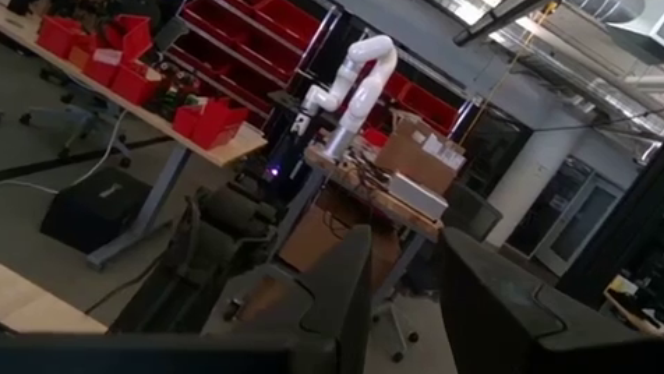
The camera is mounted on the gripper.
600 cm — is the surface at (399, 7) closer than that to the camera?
Yes.
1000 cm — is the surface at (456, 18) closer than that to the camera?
Yes.
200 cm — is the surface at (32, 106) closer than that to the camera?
No.
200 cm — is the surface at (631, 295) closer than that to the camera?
No.
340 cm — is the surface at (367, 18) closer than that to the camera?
No.
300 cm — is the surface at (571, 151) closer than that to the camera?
No.
